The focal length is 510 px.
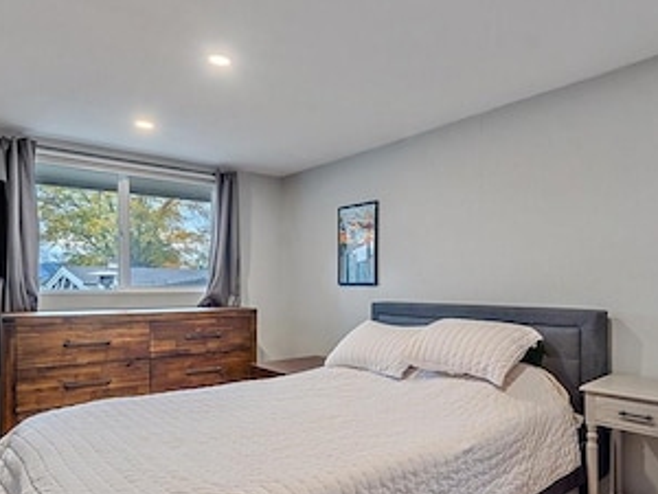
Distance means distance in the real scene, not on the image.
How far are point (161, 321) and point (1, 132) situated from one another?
5.44 ft

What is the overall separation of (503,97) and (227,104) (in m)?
1.61

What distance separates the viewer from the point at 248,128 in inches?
143

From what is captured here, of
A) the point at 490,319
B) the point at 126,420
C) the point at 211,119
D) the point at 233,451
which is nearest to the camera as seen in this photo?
the point at 233,451

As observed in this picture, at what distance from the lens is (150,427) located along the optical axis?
80.3 inches

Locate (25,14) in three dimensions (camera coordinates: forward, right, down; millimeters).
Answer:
(2291, -1139, -885)

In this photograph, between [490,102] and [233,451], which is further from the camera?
[490,102]

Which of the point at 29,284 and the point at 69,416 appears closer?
the point at 69,416

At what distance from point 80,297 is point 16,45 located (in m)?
2.14

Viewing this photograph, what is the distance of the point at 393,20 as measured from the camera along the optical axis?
6.98 feet

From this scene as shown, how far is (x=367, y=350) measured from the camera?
3.01 metres

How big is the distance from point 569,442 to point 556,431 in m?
0.12

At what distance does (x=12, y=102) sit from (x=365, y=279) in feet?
8.06

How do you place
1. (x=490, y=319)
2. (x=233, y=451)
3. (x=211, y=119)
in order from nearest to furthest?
(x=233, y=451) < (x=490, y=319) < (x=211, y=119)

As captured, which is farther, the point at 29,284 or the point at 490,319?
the point at 29,284

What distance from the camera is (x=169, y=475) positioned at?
4.96 ft

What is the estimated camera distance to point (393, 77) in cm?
269

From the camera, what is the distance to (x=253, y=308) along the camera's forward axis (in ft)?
15.1

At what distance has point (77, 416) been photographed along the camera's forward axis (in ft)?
7.29

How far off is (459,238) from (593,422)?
1499mm

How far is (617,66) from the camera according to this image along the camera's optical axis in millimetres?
2379

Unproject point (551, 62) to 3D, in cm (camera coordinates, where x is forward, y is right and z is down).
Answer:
(238, 110, -88)

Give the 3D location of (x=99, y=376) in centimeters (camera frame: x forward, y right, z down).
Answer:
(372, -151, 92)
